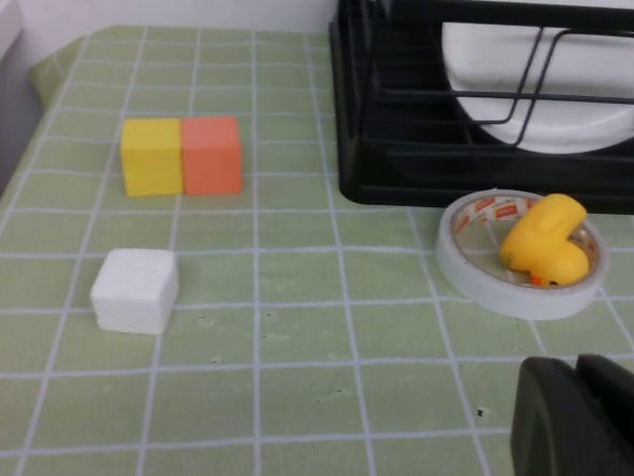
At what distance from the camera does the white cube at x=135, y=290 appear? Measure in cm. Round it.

33cm

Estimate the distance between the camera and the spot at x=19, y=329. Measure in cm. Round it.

34cm

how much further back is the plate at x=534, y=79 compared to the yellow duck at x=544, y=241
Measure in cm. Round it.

8cm

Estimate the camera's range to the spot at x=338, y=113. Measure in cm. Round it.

52cm

